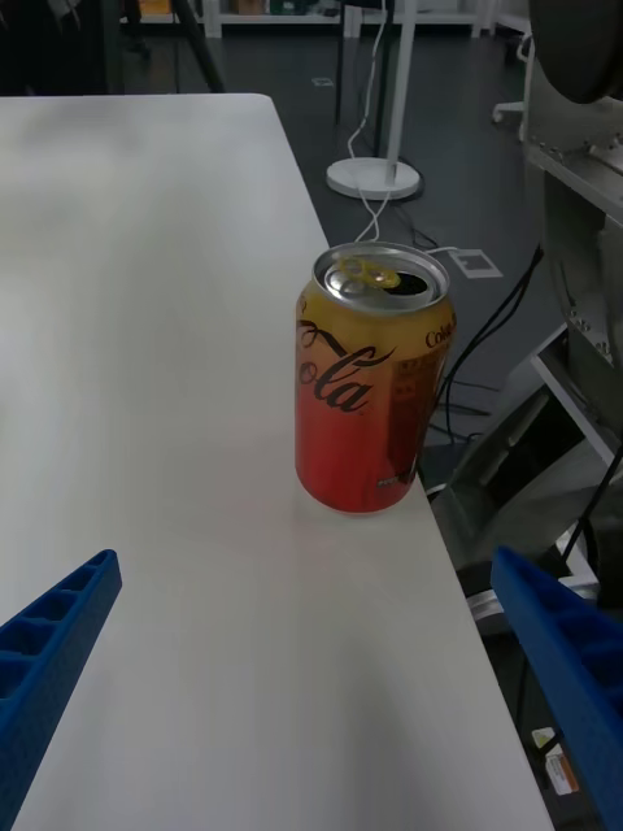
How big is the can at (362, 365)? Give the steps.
Real span ≈ 13.0 cm
Edges: (324, 504), (396, 245)
Apparent span = √((396 - 324)² + (504 - 245)²) = 269 px
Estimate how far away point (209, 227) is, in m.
0.512
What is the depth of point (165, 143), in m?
0.684
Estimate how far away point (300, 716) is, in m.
0.202
